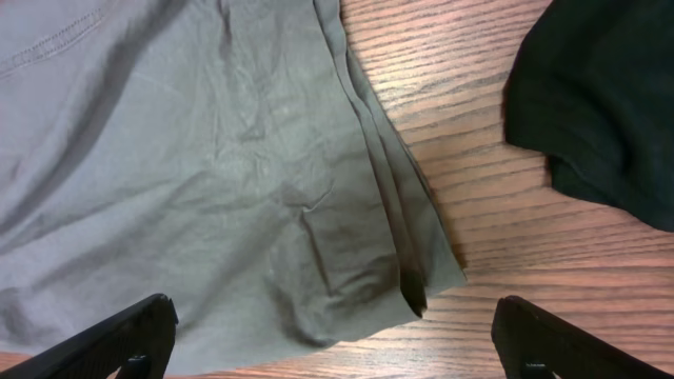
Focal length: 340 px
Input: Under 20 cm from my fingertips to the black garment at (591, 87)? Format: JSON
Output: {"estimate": true}
